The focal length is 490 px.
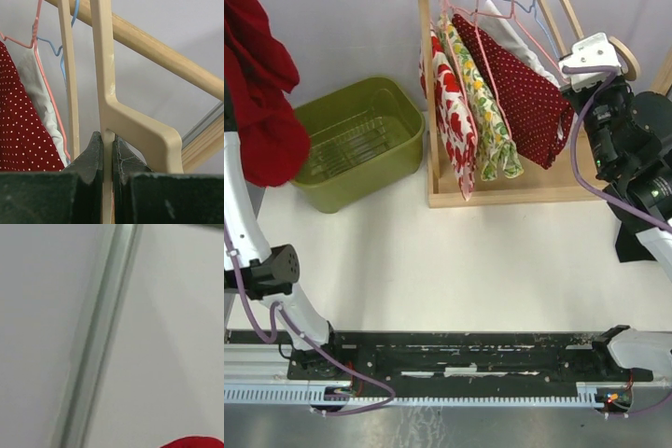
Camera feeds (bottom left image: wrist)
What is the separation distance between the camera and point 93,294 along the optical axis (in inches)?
21.56

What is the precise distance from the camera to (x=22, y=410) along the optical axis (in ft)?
1.597

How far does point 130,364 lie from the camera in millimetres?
546

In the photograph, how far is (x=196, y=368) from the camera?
0.521 meters

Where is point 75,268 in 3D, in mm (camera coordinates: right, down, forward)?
(-34, -68, 529)

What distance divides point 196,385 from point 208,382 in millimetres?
14

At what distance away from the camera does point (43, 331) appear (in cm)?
49.8

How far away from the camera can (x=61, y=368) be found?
536 mm

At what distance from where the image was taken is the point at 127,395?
21.42 inches

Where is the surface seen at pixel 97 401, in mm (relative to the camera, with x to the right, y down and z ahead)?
(-15, 74, 554)

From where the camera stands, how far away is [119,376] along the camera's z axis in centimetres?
54.9

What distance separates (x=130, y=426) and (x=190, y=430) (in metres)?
0.069

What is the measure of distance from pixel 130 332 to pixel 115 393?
70 mm

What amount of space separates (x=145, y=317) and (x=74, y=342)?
0.269ft

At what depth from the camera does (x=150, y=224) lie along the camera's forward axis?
0.556m

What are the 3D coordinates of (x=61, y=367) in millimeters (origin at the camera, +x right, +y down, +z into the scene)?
(-52, 35, 536)

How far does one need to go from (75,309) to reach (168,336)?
10.2 cm
